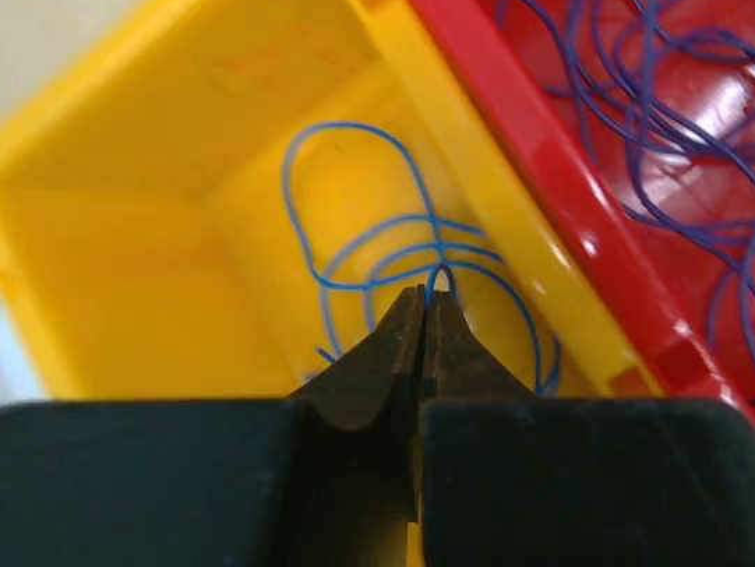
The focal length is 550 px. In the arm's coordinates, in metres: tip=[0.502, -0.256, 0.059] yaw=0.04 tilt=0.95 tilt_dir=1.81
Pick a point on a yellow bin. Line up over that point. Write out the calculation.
Yellow bin: at (157, 280)
Where the gripper would land: (458, 292)
Gap right in the picture ≈ -0.083 m
Gap up in the picture ≈ 0.005 m
Picture right, in the arm's axes = (cos(yaw), sin(yaw)) = (cos(0.04), sin(0.04)) = (0.999, 0.040)
Picture up, in the arm's axes = (-sin(yaw), cos(yaw)) = (-0.040, 0.999)
Move = gap right × picture right + gap up × picture up = -0.083 × (0.999, 0.040) + 0.005 × (-0.040, 0.999) = (-0.083, 0.002) m
Target = tip + move = (0.502, -0.256) + (-0.083, 0.002) = (0.419, -0.254) m
Length of the move = √((-0.083)² + 0.002²) = 0.083 m
Lined up before the move (within 0.02 m)? 0.083 ≥ 0.02, so no
